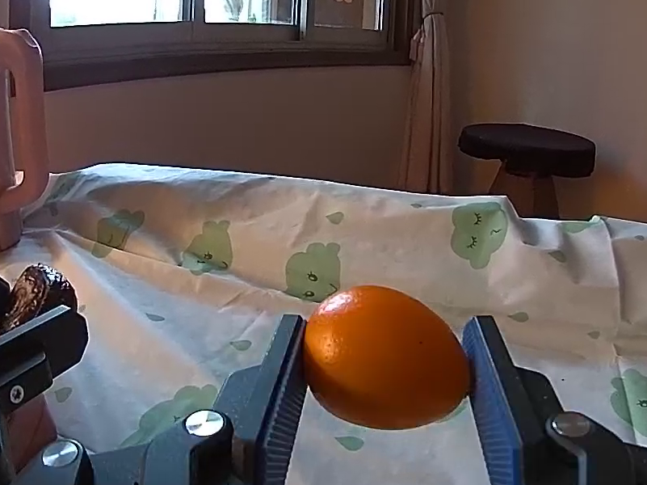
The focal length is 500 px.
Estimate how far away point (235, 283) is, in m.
0.345
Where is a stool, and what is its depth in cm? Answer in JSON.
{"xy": [531, 151], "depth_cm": 190.4}
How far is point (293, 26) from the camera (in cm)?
179.7
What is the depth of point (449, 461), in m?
0.210
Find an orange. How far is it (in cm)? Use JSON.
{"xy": [384, 359], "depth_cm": 10.0}
